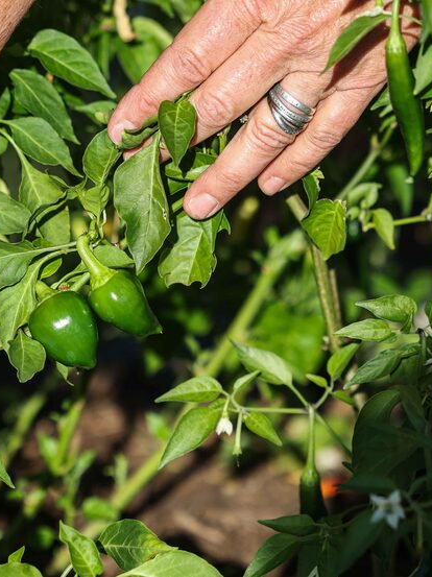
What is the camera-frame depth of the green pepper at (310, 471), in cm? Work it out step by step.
Edge pixels: (308, 413), (319, 519)
Actual span across the line of sight ~ 4.5 cm
Span in pixels = sqrt((319 - 308)**2 + (519 - 413)**2) = 107 px
Focal length ~ 1820 px
Distance from the camera = focal length * actual span / span in pixels = 1820 * 4.5 / 107 = 76.5 cm
